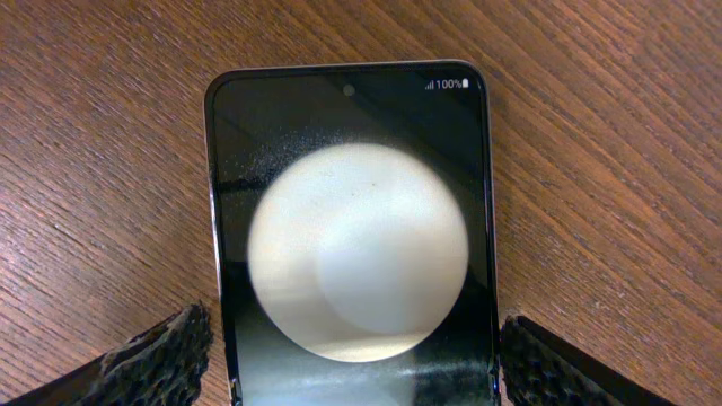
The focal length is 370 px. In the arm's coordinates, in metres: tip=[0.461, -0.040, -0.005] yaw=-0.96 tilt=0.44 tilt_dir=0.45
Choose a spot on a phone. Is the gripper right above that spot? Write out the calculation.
Phone: at (350, 146)
Going straight down, the gripper lands at: (357, 333)
Gap right in the image ~ -0.003 m
Gap up in the image ~ 0.048 m
Image right, in the arm's axes = (cos(yaw), sin(yaw)) = (cos(-0.96), sin(-0.96)) = (0.574, -0.819)
Image up, in the arm's axes = (-sin(yaw), cos(yaw)) = (0.819, 0.574)
Move = gap right * image right + gap up * image up = -0.003 * (0.574, -0.819) + 0.048 * (0.819, 0.574) = (0.038, 0.030) m
New position = tip + move = (0.461, -0.040) + (0.038, 0.030) = (0.499, -0.010) m
Length of the move = sqrt(0.038**2 + 0.030**2) = 0.048 m
Lined up (within 0.02 m)? 0.048 >= 0.02, so no
